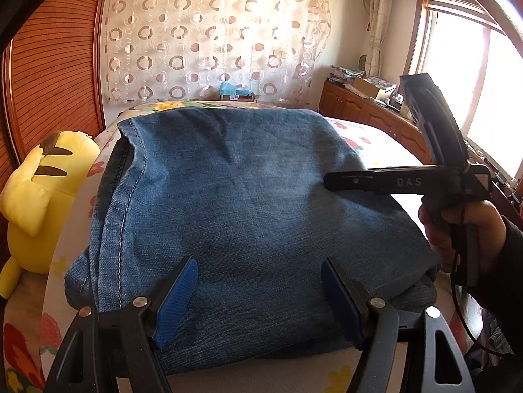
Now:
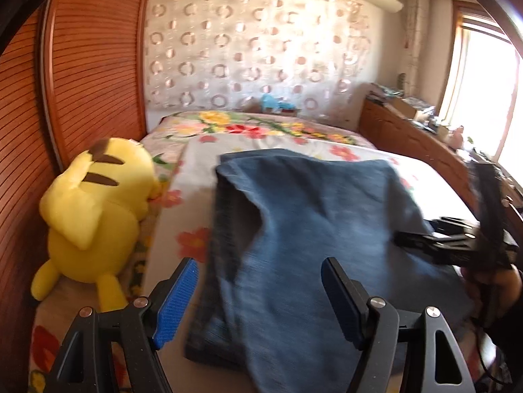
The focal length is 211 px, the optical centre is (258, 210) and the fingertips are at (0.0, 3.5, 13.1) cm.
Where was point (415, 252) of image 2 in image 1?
[351, 196]
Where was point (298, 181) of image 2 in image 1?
[199, 130]
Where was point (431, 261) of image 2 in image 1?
[374, 204]
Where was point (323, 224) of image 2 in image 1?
[223, 168]
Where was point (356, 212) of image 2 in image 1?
[268, 155]
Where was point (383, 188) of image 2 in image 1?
[307, 134]
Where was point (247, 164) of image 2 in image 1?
[148, 119]
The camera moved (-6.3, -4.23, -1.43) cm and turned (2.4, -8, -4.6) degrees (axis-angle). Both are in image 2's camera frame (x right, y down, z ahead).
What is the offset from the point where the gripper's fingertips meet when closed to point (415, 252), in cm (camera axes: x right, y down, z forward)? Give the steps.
In image 1: (351, 196)
Lens distortion: too large to triangulate
Depth by eye ≈ 17.2 cm
Right of the camera ≈ 16.4 cm
Down from the camera ≈ 4.4 cm
From the fingertips = (right, down, depth) - fingertips = (16.4, 4.4, 17.2) - (0.0, 3.5, 13.1) = (16.4, 0.9, 4.1) cm
Between the fingers? no
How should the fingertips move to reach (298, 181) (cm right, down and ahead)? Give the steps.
In image 1: (199, 130)
Lens distortion: small
With the camera's turn undone = (199, 130) rotated by (-2.4, 8, 4.6) degrees = (236, 139)
Shift in x = 236 - 298 = -62 px
Pixels from centre = 236 - 258 = -22 px
Depth = (focal length · move right - pixels from centre · move ahead) / shift = (211 · (-6.3) - (-22) · (-1.43)) / (-62) = (-1329.3 - 31.46) / (-62) = -1360.76 / (-62) = 21.9 cm
Right of the camera = (x - centre x) · depth / focal length = (298 - 258) · 21.9 / 211 = 4.2 cm
Down from the camera = (y - centre y) · depth / focal length = (181 - 210) · 21.9 / 211 = -3.0 cm
From the fingertips = (right, down, depth) - fingertips = (4.2, -3.0, 21.9) - (0.0, 3.5, 13.1) = (4.2, -6.5, 8.8) cm
Between the fingers? no
